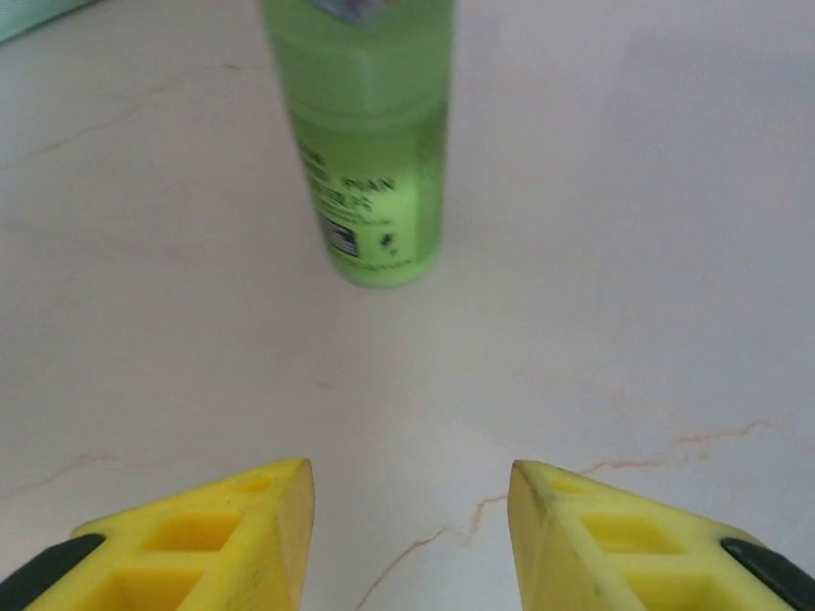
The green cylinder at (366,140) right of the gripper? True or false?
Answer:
false
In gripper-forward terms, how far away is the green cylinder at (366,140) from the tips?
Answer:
2.7 inches
